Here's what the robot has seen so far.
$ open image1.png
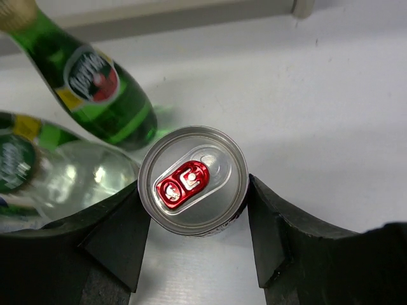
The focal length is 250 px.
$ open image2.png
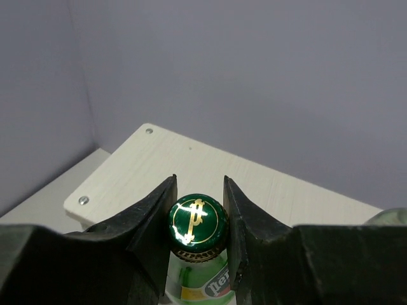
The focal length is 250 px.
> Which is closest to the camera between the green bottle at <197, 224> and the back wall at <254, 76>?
green bottle
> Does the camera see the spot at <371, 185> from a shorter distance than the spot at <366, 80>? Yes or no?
No
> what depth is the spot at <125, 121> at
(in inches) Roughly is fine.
28
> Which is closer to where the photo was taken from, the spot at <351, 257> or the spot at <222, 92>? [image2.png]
spot at <351, 257>
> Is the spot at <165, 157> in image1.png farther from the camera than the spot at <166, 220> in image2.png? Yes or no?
Yes
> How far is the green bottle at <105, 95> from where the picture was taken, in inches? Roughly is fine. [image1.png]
8
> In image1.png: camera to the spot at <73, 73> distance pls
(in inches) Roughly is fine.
7
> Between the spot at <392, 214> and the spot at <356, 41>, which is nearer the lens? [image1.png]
spot at <392, 214>
